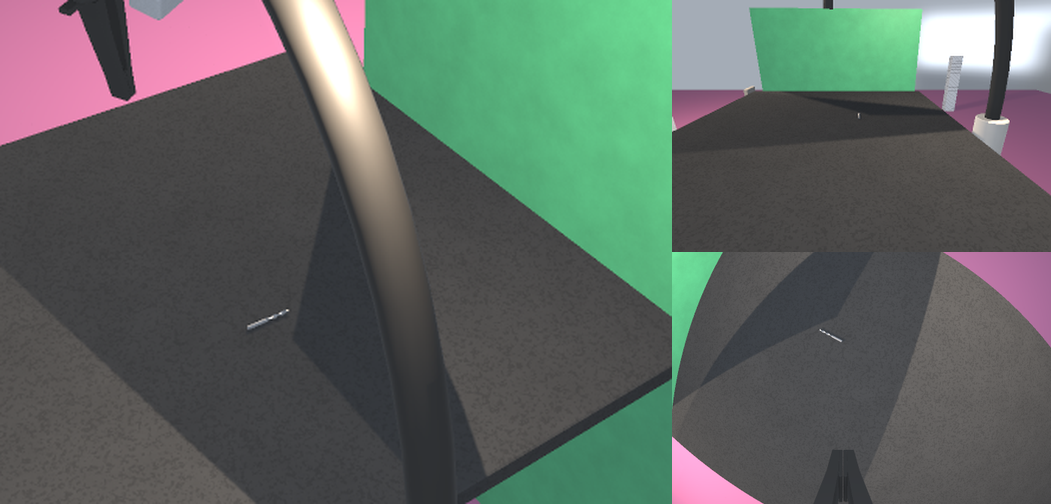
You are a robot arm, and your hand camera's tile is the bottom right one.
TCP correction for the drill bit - left 23 mm, up 108 mm
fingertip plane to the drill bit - 304 mm
